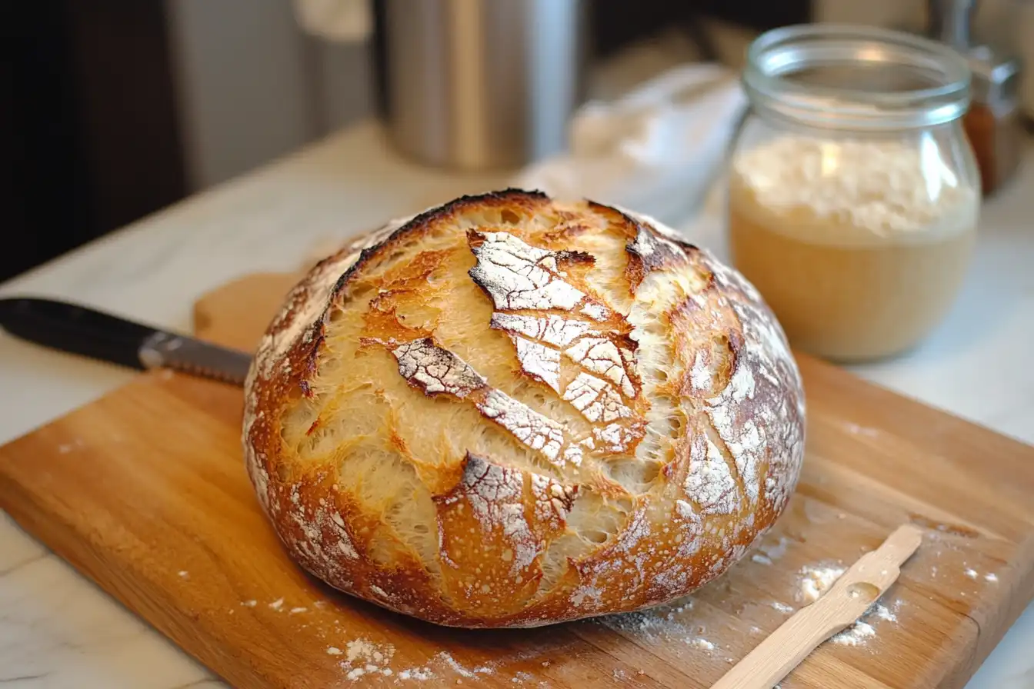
Let's figure out how wide the glass jar @ (x=852, y=185) is. I need it in centimeters. Format: JSON
=> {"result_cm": 12.0}
Find the true width of the sourdough loaf @ (x=520, y=412). I need it in centimeters. Format: JSON
=> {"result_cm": 22.0}
In the actual world, the glass jar @ (x=852, y=185) is how far from the sourdough loaf @ (x=520, y=412) in centimeters? Format: JSON
=> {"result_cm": 23.4}
Of the sourdough loaf @ (x=520, y=412) and the glass jar @ (x=852, y=185), which lies nearer to the camera? Format: JSON
=> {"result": "sourdough loaf"}
